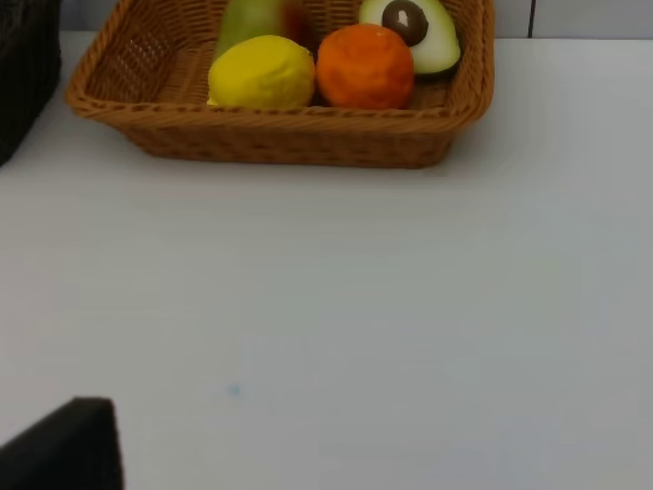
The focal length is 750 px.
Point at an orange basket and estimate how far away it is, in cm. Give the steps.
Pixel: (288, 130)
Opposite edges: (79, 64), (494, 71)
Size in the image = √((494 - 79)² + (71 - 64)²) = 415 px
Real size ≈ 29.6 cm
Depth = focal length · real size / size in the image = 750 · 29.6 / 415 = 53.5 cm
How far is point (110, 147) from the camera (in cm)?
59.1
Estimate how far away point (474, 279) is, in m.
0.487
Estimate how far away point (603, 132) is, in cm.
58.3
